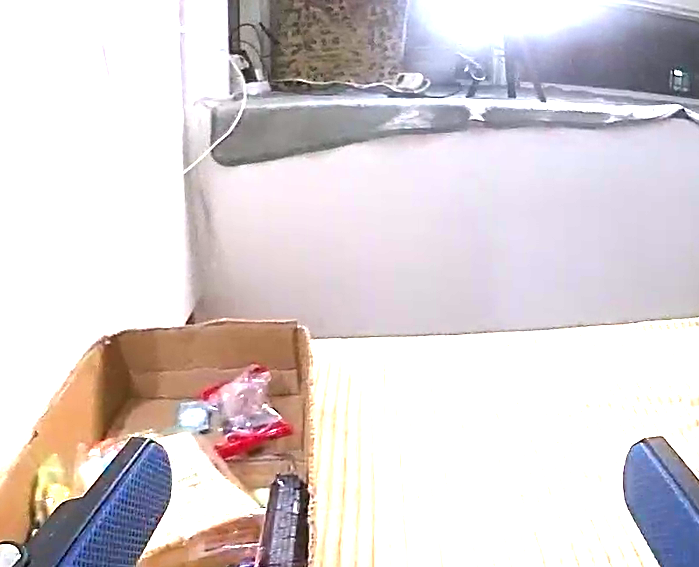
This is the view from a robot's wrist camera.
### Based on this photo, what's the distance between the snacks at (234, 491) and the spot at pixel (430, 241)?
67.1 centimetres.

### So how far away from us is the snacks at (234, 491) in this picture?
25.9 centimetres.

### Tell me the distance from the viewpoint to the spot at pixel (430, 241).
87.8 centimetres.

